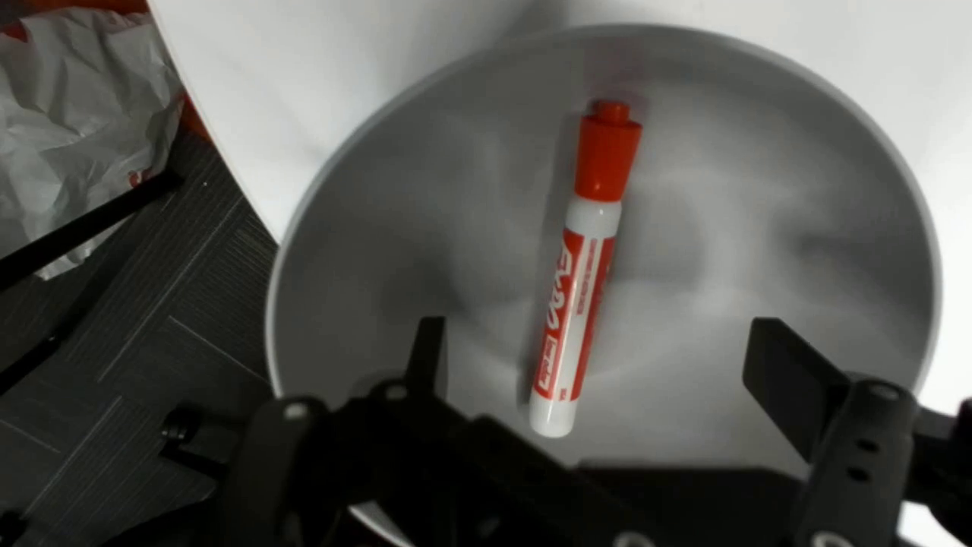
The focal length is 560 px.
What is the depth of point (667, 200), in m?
0.180
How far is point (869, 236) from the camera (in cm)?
14.2
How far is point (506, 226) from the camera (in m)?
0.183
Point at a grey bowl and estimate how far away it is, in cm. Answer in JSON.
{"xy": [379, 229], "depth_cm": 15.4}
